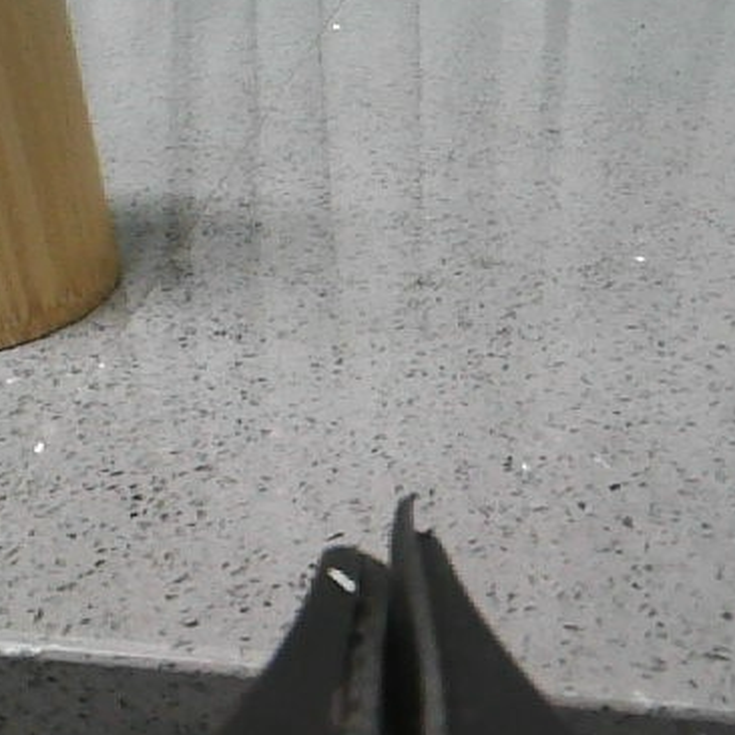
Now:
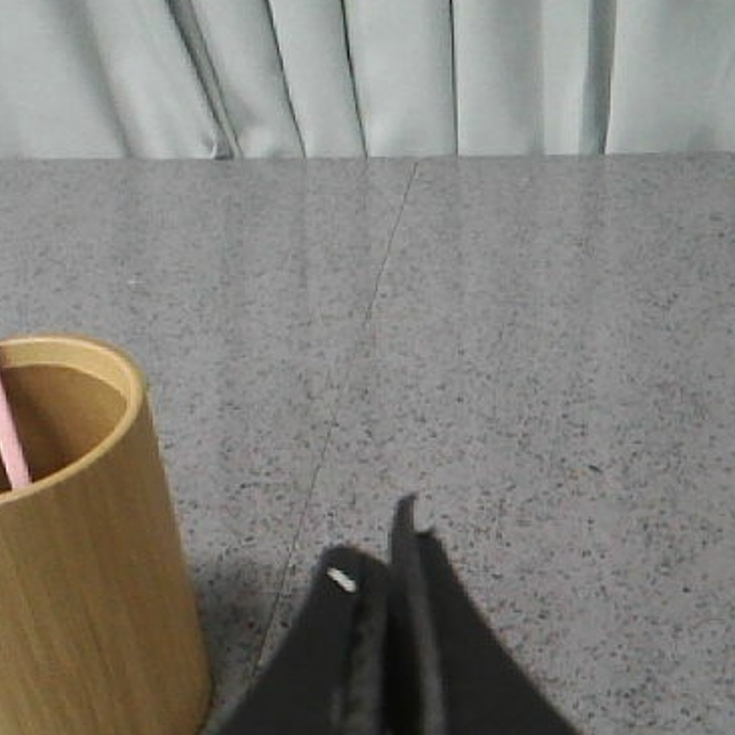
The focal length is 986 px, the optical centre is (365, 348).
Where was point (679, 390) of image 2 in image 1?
[646, 84]
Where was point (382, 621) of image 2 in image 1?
on the gripper
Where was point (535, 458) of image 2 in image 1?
[489, 128]
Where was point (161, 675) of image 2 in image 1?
[51, 190]
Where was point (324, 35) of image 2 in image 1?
out of view
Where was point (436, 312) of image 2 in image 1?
[389, 43]
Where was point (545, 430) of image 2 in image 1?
[501, 112]
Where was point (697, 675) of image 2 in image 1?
[659, 258]
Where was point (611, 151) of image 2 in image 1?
out of view
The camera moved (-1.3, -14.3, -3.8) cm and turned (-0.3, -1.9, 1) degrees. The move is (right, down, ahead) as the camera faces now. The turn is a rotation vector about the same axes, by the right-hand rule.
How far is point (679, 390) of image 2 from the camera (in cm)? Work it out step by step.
Same point in image 1: (646, 84)
Lens distortion: small
Without the rotation = (646, 84) rotated by (0.3, 1.9, -1) degrees = (677, 71)
Shift in y = 71 - 390 = -319 px
Pixels from centre = 71 - 348 = -277 px
Depth = (focal length * move down - pixels from centre * move ahead) / shift = (986 * (-14.3) - (-277) * (-3.8)) / (-319) = (-14099.8 - 1052.6) / (-319) = -15152.4 / (-319) = 47.5 cm
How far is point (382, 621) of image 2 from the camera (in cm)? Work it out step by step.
Same point in image 1: it moves with the camera, so can't triangulate
Depth by eye ≈ 9.5 cm
